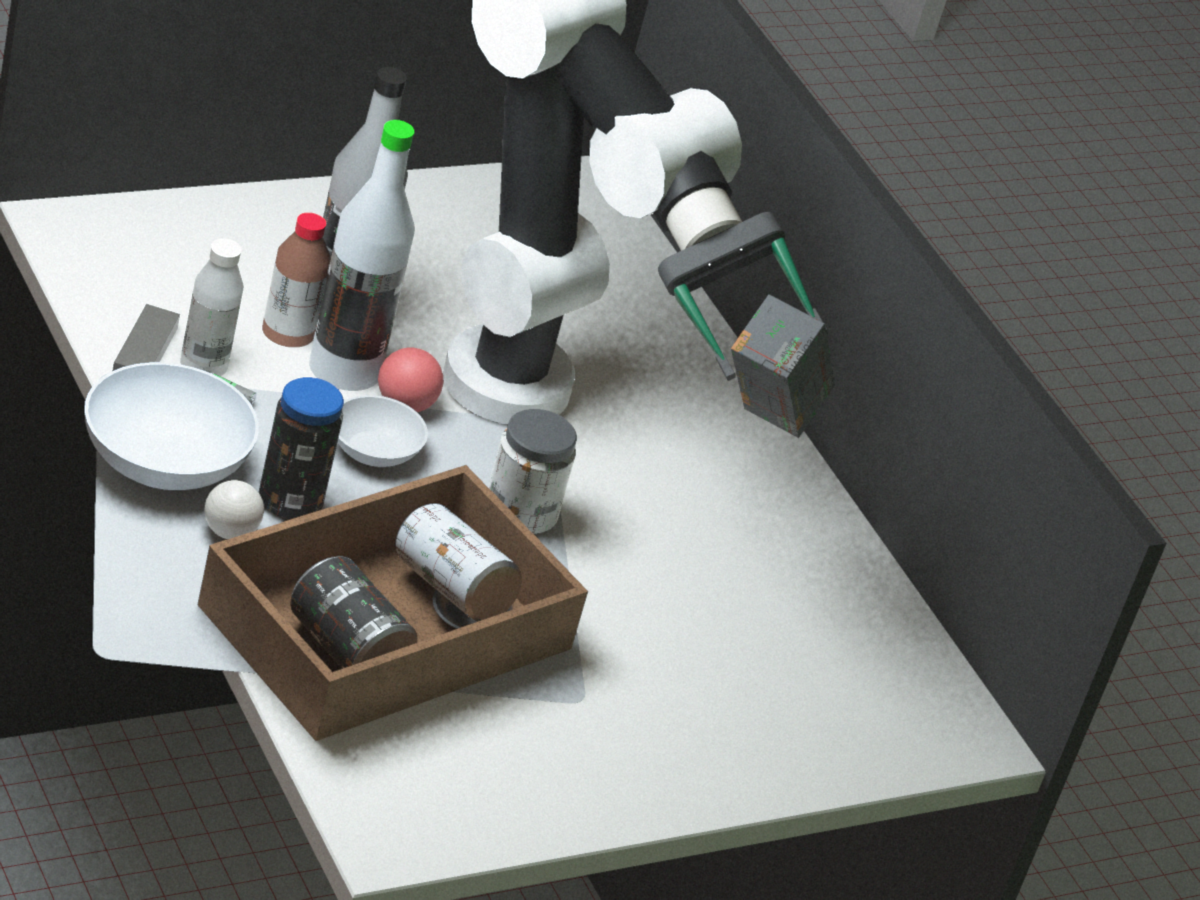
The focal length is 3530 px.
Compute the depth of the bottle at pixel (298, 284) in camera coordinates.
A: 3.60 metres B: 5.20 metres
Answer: A
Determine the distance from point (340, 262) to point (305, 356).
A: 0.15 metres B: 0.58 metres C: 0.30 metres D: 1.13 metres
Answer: A
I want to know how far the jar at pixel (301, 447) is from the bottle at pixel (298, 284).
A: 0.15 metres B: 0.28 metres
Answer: B
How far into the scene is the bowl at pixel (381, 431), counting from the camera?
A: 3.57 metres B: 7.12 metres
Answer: A
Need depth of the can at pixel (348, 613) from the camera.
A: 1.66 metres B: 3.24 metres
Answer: B
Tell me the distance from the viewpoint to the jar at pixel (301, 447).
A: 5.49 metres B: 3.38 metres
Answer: B
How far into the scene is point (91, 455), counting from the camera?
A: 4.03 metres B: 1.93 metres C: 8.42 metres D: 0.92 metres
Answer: A
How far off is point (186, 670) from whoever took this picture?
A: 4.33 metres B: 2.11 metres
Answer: A
